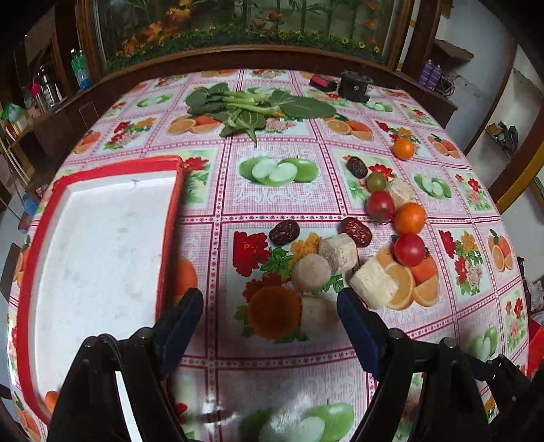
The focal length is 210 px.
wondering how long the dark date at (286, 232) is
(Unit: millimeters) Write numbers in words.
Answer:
Twenty-six millimetres
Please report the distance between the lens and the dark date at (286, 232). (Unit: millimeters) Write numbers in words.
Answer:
One hundred sixty-six millimetres
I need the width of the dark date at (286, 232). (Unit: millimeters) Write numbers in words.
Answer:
Eighteen millimetres
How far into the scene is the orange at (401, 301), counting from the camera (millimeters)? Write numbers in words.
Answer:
One hundred fifty-six millimetres
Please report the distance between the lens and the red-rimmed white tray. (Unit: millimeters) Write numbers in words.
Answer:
One hundred forty-six millimetres
